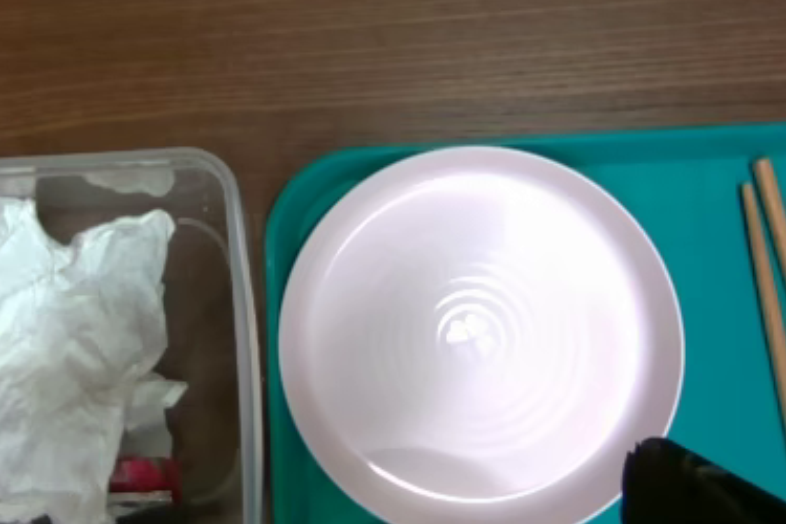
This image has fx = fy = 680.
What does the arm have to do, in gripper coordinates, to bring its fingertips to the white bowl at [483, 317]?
right 90 millimetres, then down 118 millimetres, then forward 213 millimetres
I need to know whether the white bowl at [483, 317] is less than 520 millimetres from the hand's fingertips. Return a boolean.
true
